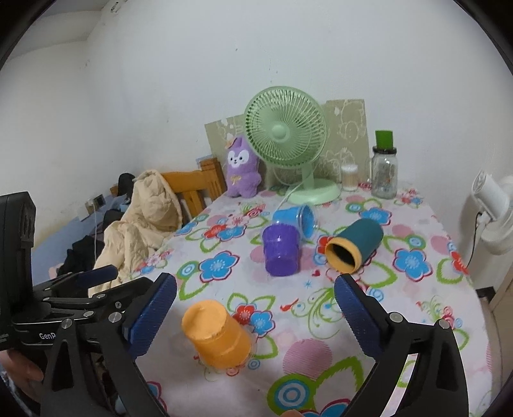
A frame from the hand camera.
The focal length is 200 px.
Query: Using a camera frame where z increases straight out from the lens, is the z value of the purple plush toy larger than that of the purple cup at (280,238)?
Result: Yes.
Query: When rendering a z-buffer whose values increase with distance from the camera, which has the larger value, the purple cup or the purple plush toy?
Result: The purple plush toy.
